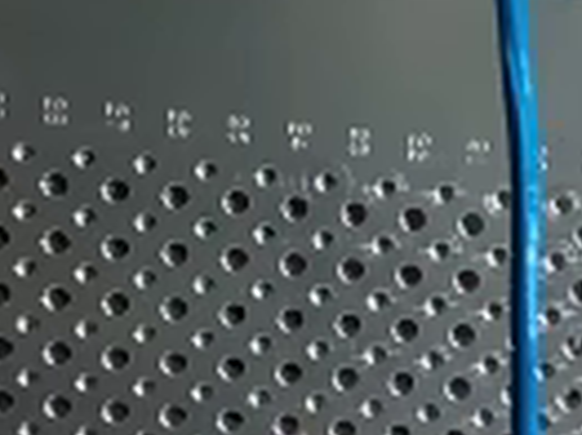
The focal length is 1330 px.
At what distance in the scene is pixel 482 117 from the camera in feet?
1.457

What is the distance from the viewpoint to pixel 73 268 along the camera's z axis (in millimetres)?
481

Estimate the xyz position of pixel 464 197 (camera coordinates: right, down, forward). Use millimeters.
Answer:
(58, -7, 452)

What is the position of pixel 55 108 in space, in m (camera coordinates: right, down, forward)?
(-0.075, -0.035, 0.470)

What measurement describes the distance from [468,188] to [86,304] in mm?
138

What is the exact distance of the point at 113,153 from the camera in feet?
1.541

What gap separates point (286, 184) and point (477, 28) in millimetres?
83

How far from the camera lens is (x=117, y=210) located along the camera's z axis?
18.65 inches

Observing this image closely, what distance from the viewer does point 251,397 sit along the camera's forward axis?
0.482 metres

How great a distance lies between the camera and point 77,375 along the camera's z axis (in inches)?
19.30

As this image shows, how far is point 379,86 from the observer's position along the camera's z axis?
448 millimetres

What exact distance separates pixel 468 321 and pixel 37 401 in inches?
6.10

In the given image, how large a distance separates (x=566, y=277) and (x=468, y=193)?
44mm

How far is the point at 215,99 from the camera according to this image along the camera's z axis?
459mm

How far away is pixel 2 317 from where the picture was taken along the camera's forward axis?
490 mm

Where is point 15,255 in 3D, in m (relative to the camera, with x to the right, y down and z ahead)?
(-0.092, 0.014, 0.484)
